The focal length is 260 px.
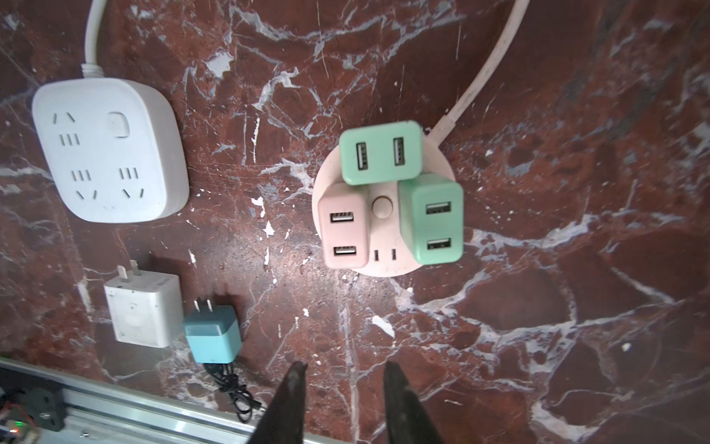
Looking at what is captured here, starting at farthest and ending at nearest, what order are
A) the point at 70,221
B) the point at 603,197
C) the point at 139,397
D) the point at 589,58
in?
1. the point at 139,397
2. the point at 70,221
3. the point at 603,197
4. the point at 589,58

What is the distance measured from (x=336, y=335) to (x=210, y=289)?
12.9 cm

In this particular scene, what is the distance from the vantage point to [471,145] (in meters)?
0.19

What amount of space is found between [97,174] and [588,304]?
40.3 centimetres

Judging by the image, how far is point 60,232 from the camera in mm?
240

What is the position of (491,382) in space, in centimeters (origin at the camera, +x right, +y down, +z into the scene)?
(12.9, 14.2, 24.9)

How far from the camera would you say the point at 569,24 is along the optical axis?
0.17m

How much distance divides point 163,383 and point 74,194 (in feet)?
0.71

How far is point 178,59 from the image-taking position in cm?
19.1

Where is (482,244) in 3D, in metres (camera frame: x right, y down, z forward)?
(0.102, 0.017, 0.214)

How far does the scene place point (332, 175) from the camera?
0.580 feet

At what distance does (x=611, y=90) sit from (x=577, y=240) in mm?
98

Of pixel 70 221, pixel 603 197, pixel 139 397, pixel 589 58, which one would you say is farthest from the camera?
pixel 139 397

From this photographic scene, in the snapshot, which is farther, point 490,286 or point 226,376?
point 226,376

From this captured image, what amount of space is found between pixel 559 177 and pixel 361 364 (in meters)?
0.22

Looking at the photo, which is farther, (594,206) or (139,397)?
(139,397)

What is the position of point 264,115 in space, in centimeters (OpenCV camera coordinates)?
(-7.0, -7.7, 19.8)

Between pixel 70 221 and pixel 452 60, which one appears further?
pixel 70 221

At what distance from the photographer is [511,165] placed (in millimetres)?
196

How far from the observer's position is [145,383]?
28.7 cm

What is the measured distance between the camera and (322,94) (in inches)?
7.53

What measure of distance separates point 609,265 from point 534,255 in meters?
0.06

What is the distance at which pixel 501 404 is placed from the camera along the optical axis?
25.6 centimetres
